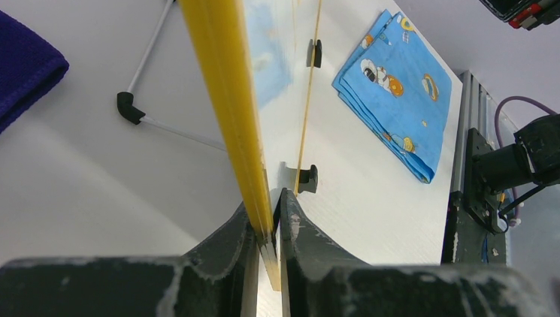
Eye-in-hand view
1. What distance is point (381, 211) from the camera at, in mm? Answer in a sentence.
Relative to the camera, point (381, 211) sits at a depth of 359 millimetres.
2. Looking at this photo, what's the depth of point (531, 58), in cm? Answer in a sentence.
The z-distance from the camera to point (531, 58) is 67 centimetres.
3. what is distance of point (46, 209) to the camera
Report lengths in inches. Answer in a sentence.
The camera is separated from point (46, 209) by 7 inches.
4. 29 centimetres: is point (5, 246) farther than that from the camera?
No.
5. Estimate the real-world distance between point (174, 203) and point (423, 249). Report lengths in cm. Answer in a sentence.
The direct distance between point (174, 203) and point (423, 249) works out to 29 centimetres.
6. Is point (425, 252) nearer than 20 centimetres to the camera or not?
No.
